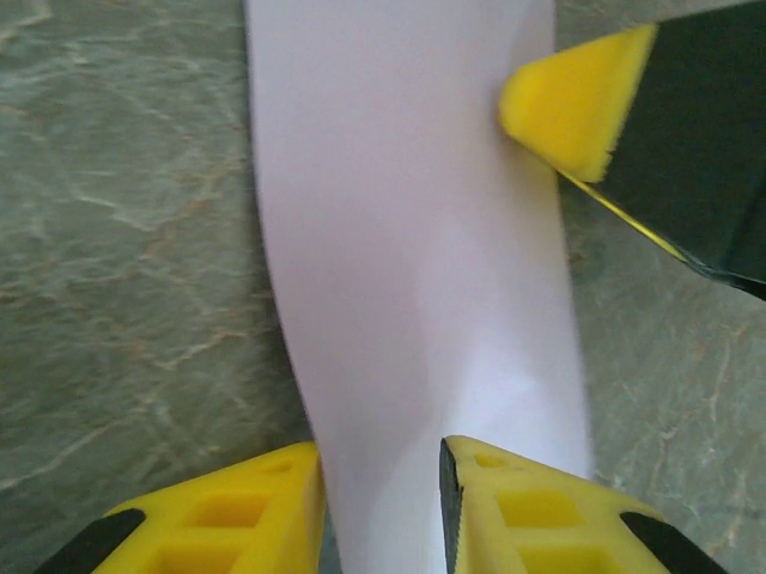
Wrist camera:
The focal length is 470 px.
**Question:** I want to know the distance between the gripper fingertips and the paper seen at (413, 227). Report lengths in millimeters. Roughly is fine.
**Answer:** My estimate: 56 mm.

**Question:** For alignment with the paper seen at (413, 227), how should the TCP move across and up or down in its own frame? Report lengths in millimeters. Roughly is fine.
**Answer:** You'd move 7 mm right and 34 mm up.

